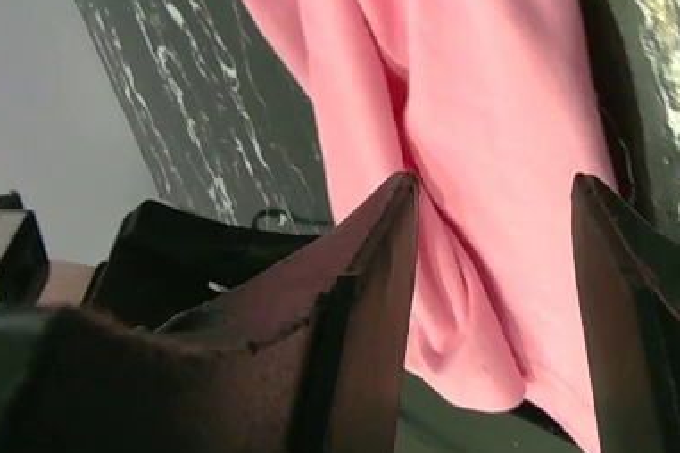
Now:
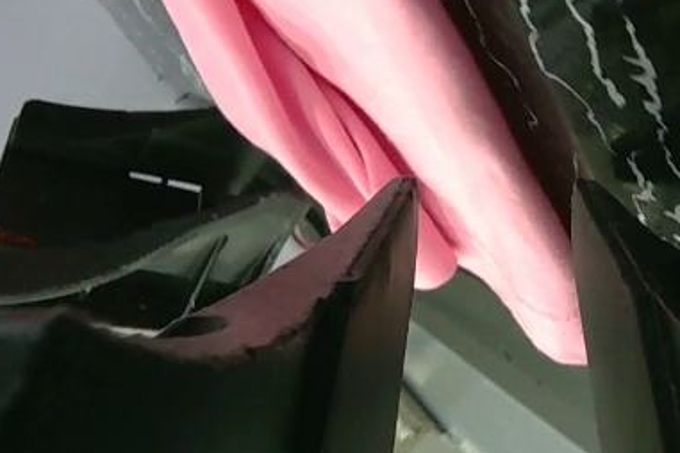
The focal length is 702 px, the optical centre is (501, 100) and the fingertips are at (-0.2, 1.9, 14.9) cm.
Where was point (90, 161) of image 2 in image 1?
[188, 263]
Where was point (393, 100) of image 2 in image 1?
[518, 240]
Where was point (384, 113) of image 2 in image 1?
[501, 250]
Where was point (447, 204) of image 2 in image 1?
[531, 338]
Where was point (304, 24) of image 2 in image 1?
[452, 169]
